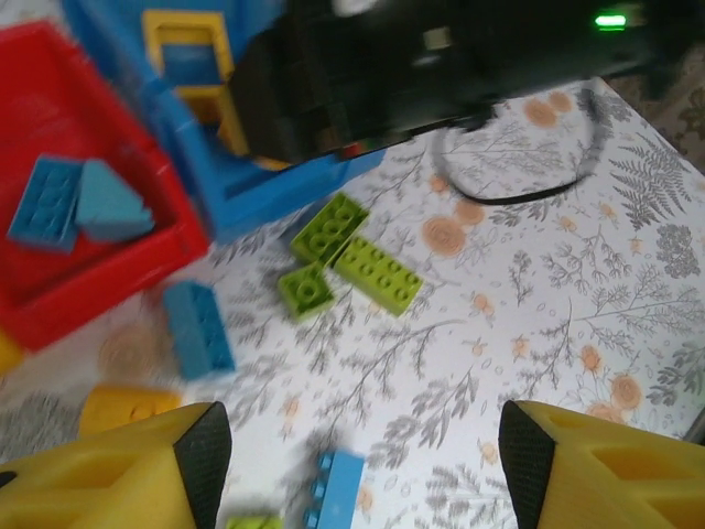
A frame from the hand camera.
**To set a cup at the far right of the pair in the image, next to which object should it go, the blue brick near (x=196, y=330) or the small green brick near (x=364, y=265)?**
the small green brick

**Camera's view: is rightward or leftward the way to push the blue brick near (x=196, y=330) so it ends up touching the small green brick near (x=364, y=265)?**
rightward

